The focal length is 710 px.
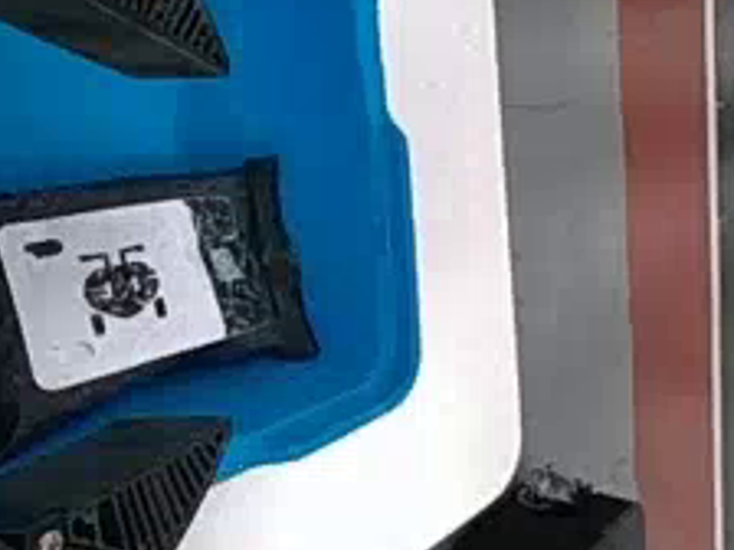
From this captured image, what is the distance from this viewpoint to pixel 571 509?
168.1 cm

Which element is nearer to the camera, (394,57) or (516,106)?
(394,57)

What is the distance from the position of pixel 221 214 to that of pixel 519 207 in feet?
5.253

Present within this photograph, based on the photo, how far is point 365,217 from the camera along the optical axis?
1.015 feet

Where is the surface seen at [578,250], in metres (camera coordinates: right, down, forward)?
(0.634, -0.073, 2.069)

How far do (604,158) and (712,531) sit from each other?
211.1cm

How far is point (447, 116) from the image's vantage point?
0.439 m

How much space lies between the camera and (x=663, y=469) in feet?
9.215

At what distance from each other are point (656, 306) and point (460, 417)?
2445 mm

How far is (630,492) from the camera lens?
8.015ft

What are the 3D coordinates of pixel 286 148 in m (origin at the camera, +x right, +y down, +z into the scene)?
(-0.035, -0.057, 0.326)

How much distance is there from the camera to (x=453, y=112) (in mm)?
444

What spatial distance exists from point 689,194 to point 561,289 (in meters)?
1.211

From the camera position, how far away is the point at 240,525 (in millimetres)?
352

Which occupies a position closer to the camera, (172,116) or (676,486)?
(172,116)

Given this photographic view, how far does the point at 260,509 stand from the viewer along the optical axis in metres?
0.359

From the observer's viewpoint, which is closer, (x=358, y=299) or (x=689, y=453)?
(x=358, y=299)

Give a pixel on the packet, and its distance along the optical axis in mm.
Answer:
(116, 293), 267 mm
